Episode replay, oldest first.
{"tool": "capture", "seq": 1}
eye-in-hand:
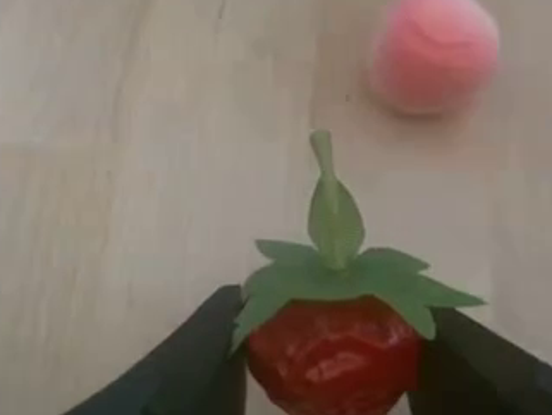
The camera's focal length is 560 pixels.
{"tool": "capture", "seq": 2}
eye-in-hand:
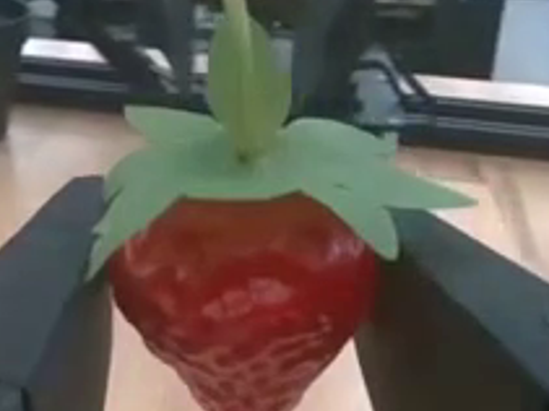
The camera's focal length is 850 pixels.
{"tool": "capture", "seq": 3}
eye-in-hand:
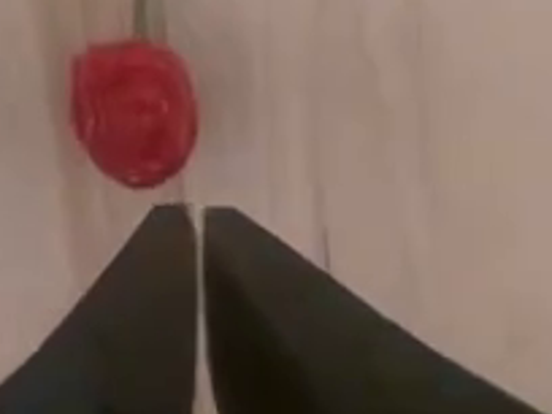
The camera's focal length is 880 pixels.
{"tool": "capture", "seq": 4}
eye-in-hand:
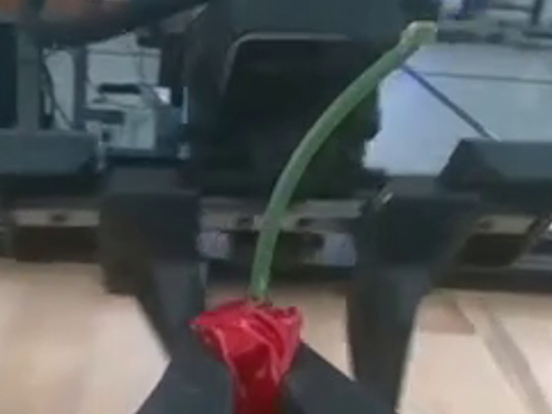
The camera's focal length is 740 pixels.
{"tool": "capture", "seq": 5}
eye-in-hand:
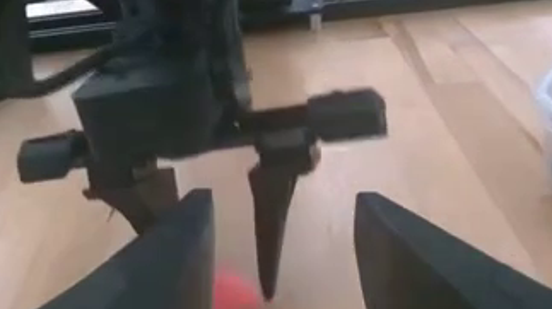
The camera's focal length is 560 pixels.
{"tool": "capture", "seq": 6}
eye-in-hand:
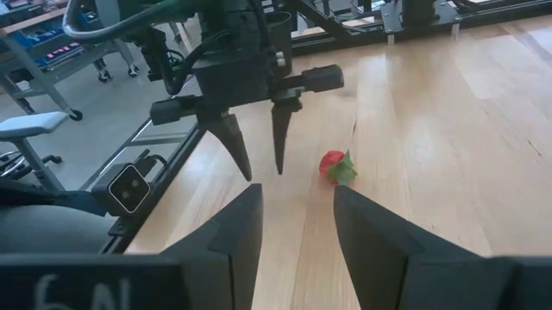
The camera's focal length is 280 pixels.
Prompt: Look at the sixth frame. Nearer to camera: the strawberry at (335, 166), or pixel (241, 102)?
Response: pixel (241, 102)

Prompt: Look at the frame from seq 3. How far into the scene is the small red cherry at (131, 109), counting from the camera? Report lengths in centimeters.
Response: 15.0

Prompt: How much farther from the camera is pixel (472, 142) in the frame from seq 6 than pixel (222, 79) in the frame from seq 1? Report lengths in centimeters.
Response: 13.3

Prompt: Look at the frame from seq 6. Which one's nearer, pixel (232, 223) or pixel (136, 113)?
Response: pixel (232, 223)

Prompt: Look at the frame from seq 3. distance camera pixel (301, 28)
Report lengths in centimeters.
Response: 16.5

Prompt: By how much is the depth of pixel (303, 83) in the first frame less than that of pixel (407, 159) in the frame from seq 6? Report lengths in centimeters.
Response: 14.0

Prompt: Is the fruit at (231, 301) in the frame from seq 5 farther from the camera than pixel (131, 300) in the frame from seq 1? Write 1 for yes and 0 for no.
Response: 1

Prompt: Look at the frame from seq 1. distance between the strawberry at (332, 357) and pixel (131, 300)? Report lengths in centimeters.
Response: 7.1

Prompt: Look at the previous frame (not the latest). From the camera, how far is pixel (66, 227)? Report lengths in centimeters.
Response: 35.8

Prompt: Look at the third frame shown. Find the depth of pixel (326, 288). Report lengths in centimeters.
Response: 8.2

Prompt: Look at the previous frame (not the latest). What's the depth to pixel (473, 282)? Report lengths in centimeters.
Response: 6.9

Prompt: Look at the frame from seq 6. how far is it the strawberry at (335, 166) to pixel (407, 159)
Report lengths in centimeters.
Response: 7.9

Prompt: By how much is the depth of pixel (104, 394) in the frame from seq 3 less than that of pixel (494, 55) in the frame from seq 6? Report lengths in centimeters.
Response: 34.9

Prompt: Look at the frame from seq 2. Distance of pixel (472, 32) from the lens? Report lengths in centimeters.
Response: 251.4

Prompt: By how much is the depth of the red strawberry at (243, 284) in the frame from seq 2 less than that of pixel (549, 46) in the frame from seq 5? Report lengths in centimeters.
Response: 43.0

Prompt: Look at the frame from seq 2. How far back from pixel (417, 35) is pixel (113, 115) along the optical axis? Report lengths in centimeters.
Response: 26.6

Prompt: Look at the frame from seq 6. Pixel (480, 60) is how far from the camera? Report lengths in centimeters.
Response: 40.9

